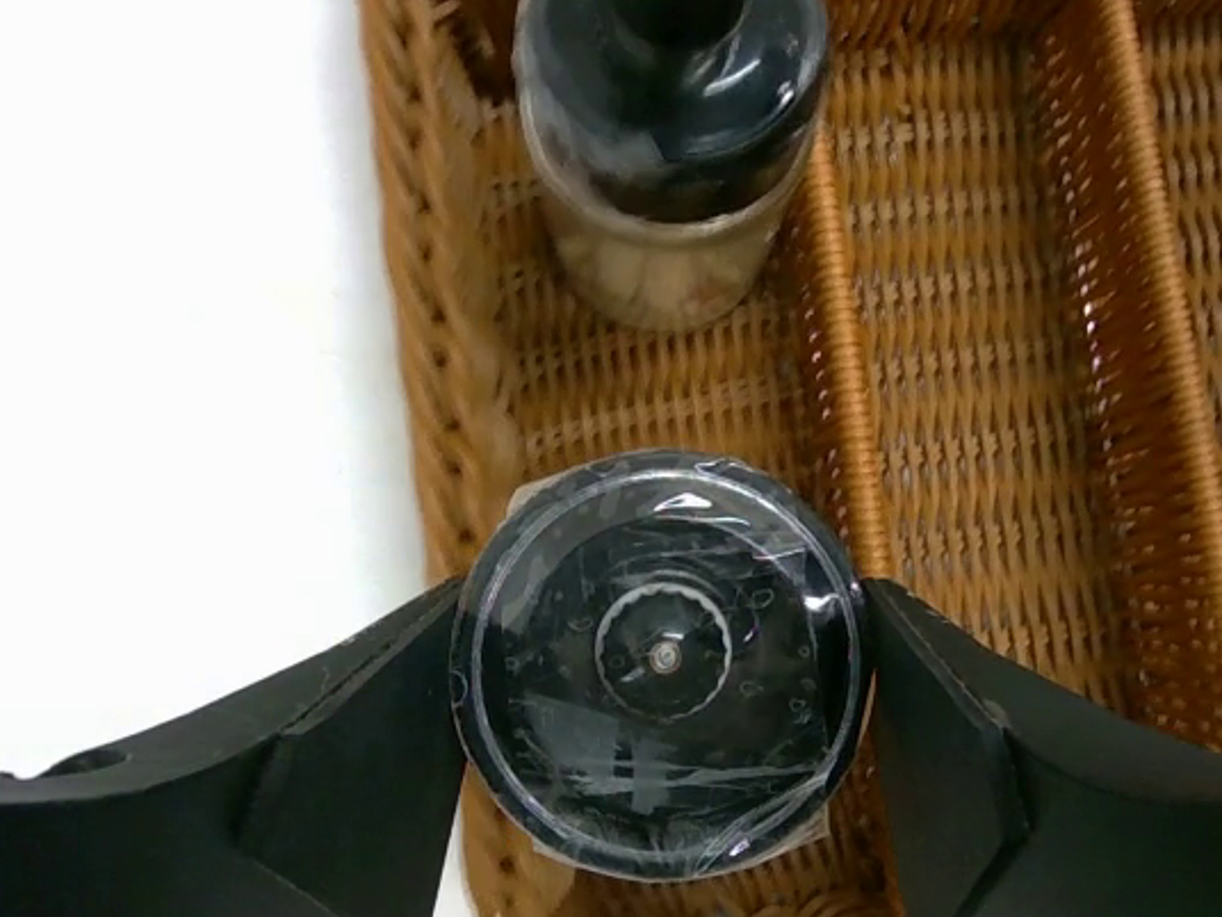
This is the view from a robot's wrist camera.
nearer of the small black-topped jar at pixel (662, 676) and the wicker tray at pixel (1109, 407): the small black-topped jar
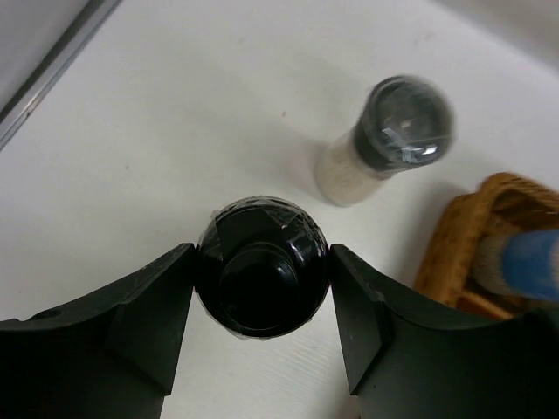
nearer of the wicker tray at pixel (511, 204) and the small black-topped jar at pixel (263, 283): the small black-topped jar
